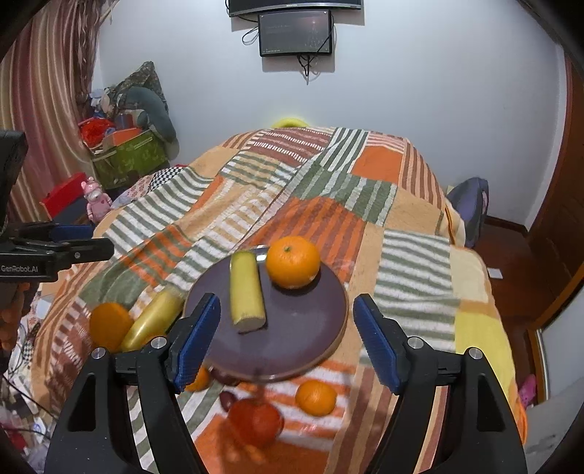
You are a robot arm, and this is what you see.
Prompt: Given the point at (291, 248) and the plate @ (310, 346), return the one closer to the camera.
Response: The plate @ (310, 346)

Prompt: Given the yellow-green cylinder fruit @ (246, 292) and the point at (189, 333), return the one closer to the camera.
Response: The point at (189, 333)

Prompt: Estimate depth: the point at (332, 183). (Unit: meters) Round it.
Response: 0.46m

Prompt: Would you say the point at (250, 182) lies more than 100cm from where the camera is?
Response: Nope

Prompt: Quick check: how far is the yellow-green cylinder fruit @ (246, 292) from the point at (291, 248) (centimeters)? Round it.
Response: 7cm

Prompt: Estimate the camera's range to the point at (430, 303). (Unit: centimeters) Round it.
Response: 23cm

